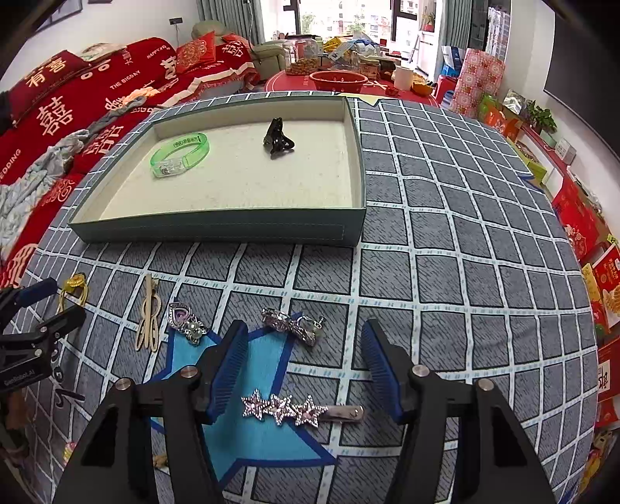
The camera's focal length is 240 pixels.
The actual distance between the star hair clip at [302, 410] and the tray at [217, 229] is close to 12.2 cm.
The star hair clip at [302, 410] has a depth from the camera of 10.3 cm.
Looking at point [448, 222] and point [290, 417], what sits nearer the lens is point [290, 417].
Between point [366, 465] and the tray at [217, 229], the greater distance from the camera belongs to the tray at [217, 229].
